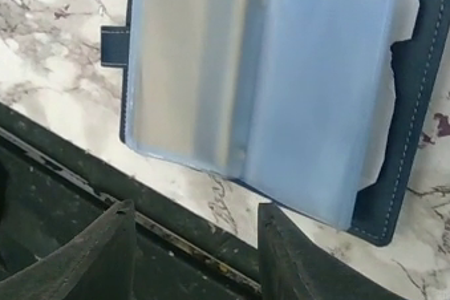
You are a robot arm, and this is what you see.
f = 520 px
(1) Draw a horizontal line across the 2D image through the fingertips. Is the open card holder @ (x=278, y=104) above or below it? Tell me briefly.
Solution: In the 2D image, the open card holder @ (x=278, y=104) is above the fingertips.
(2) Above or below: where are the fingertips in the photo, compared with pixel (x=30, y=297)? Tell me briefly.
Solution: In the photo, the fingertips are above pixel (x=30, y=297).
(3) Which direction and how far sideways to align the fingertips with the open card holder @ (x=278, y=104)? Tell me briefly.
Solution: Looks like 3.3 cm to the right.
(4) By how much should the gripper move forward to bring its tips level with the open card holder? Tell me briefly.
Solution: 7.8 cm more.
